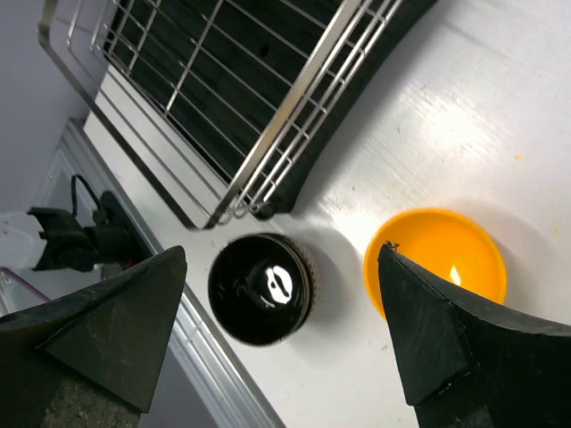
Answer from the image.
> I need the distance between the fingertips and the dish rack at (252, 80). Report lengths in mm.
324 mm
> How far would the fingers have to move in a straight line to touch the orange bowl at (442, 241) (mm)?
213 mm
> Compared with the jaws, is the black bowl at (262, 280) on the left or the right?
left
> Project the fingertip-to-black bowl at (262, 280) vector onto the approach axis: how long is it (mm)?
117 mm
